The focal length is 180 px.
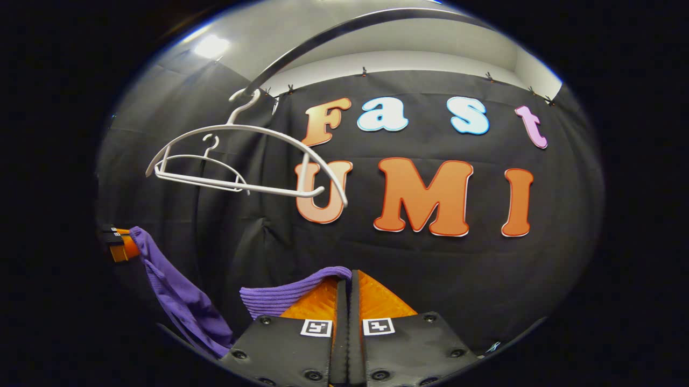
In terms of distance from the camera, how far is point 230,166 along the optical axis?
0.792 m

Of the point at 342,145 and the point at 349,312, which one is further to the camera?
the point at 342,145

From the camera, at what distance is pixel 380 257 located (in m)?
0.648

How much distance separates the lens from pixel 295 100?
3.477 ft

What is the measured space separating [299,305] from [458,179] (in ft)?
2.236

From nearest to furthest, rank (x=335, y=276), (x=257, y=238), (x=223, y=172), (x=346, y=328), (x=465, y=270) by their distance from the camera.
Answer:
(x=346, y=328), (x=335, y=276), (x=465, y=270), (x=223, y=172), (x=257, y=238)

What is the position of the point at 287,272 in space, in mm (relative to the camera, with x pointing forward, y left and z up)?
(871, 342, -490)

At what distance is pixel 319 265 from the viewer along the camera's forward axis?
0.767m

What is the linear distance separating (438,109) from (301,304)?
89.4 cm

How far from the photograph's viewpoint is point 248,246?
85.5 cm

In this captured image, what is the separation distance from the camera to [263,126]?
1006 millimetres

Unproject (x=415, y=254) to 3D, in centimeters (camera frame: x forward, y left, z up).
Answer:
(59.0, -26.4, -24.7)

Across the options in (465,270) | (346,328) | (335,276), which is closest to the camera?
(346,328)

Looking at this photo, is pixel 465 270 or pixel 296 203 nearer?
pixel 465 270

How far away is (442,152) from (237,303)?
136.3cm

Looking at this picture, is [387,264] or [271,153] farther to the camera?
[271,153]

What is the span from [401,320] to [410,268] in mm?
619

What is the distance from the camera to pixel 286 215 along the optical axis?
0.936m

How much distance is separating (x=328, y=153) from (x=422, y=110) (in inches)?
20.74

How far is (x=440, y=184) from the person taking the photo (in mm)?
593

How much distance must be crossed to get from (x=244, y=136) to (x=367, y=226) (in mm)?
924

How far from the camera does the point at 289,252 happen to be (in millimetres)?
881

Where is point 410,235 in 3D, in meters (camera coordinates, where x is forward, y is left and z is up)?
(0.613, -0.243, -0.163)
